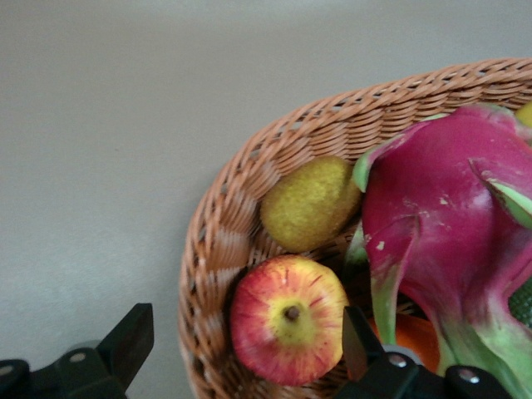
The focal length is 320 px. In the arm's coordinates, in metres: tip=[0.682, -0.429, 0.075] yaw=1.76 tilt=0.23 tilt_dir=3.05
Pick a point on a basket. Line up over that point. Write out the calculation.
Basket: pixel (228, 241)
Spot straight below the gripper: (248, 322)
Gap right in the picture ≈ -0.011 m
Gap up in the picture ≈ 0.043 m
Picture right, in the arm's axes = (cos(yaw), sin(yaw)) = (cos(1.76), sin(1.76)) = (-0.188, 0.982)
Picture up, in the arm's axes = (-sin(yaw), cos(yaw)) = (-0.982, -0.188)
Move = gap right × picture right + gap up × picture up = -0.011 × (-0.188, 0.982) + 0.043 × (-0.982, -0.188) = (-0.040, -0.019) m
New position = tip + move = (0.682, -0.429) + (-0.040, -0.019) = (0.642, -0.448) m
Length of the move = √((-0.040)² + (-0.019)²) = 0.044 m
Lined up before moving (within 0.02 m)? 0.044 ≥ 0.02, so no
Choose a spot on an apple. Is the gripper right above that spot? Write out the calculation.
Apple: pixel (288, 302)
Spot straight below the gripper: (248, 322)
Gap right in the picture ≈ 0.022 m
Gap up in the picture ≈ 0.010 m
Picture right, in the arm's axes = (cos(yaw), sin(yaw)) = (cos(1.76), sin(1.76)) = (-0.188, 0.982)
Picture up, in the arm's axes = (-sin(yaw), cos(yaw)) = (-0.982, -0.188)
Move = gap right × picture right + gap up × picture up = 0.022 × (-0.188, 0.982) + 0.010 × (-0.982, -0.188) = (-0.014, 0.020) m
New position = tip + move = (0.682, -0.429) + (-0.014, 0.020) = (0.668, -0.409) m
Length of the move = √((-0.014)² + 0.020²) = 0.024 m
Lined up (within 0.02 m)? 0.024 ≥ 0.02, so no
